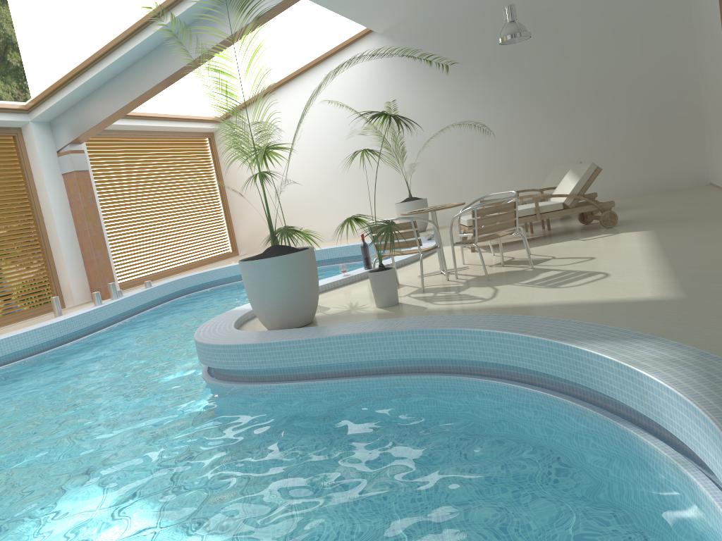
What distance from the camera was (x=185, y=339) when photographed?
7.14 meters

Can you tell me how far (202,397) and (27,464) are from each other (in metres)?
1.21

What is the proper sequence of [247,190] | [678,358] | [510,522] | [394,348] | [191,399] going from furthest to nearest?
1. [247,190]
2. [191,399]
3. [394,348]
4. [678,358]
5. [510,522]

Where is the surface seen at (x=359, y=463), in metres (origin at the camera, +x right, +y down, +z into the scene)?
(-0.01, 0.95, 3.08)

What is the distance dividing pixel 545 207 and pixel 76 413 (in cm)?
587

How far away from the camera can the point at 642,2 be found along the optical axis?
36.8ft

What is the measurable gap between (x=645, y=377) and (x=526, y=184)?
407 inches

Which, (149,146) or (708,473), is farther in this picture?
(149,146)

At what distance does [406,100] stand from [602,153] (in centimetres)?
406

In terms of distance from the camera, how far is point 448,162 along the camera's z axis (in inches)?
513

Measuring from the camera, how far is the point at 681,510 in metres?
2.22

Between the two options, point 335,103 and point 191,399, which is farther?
point 335,103

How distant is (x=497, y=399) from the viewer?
3.59m

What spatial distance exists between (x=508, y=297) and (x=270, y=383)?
1.99m

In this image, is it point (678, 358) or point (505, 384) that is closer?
point (678, 358)

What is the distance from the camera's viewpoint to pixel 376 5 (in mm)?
11380

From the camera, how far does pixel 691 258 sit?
5187mm

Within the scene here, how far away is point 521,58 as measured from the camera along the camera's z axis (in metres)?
12.1

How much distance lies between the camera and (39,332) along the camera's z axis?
793cm

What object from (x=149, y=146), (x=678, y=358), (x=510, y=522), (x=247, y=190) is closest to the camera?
(x=510, y=522)

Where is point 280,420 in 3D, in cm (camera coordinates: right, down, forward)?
(-50, 93, 390)

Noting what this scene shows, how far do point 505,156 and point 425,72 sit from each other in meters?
2.40

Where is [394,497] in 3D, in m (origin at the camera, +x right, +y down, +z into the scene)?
(0.14, 0.97, 2.68)
